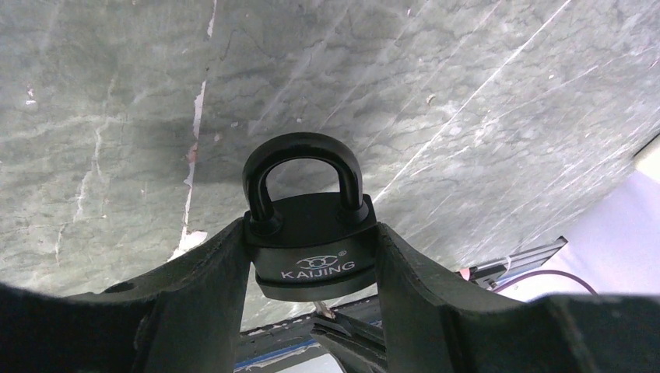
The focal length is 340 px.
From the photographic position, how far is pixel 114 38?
99 millimetres

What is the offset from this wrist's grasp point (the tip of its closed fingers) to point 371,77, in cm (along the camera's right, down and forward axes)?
(2.5, -6.8, 0.2)

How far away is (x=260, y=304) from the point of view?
25.9 centimetres

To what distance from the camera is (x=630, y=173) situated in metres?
0.477

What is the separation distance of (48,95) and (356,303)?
1.010 feet

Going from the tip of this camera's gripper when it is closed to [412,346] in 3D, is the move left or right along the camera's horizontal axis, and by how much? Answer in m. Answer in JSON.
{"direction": "right", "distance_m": 0.027}

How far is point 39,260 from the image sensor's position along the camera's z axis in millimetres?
143

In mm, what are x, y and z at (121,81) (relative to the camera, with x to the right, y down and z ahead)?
(-68, -35, 108)

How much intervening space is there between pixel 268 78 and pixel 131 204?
8.0 cm

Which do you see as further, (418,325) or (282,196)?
(282,196)

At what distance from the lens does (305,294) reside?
0.483ft

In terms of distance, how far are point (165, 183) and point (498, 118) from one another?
0.203m

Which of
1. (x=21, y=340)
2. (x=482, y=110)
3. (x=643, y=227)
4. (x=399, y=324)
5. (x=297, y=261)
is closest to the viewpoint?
(x=21, y=340)

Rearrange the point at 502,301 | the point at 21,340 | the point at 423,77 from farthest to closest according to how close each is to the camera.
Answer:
the point at 423,77, the point at 502,301, the point at 21,340

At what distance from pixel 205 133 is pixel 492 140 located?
19.5 centimetres

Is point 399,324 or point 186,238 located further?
point 186,238

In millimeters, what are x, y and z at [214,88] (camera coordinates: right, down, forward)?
(-42, -37, 124)

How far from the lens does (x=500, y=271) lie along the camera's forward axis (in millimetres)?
510

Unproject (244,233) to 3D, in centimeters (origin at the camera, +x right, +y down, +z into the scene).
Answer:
(-3.3, 1.7, 13.1)

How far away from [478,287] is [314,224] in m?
0.067

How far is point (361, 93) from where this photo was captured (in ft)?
0.512

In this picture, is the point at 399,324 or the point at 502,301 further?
the point at 399,324

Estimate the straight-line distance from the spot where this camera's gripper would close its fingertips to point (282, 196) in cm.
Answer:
3.9

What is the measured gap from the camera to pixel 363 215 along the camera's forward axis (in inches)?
5.24

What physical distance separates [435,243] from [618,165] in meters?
0.291

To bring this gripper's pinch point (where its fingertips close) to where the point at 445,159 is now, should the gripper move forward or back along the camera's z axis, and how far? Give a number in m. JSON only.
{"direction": "forward", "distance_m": 0.078}

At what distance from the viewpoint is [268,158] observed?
110mm
